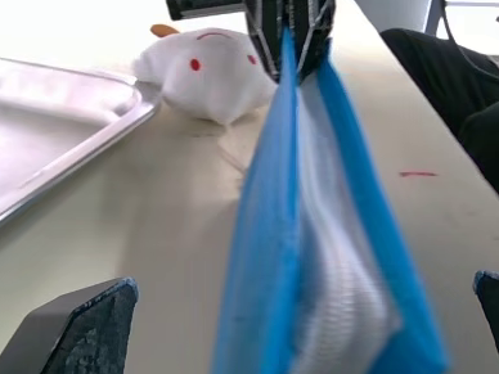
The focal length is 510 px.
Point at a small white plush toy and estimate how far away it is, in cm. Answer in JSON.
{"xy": [208, 72], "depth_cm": 28.8}
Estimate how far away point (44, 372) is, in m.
0.063
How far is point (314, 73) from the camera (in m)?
0.183
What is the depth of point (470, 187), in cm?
27.2
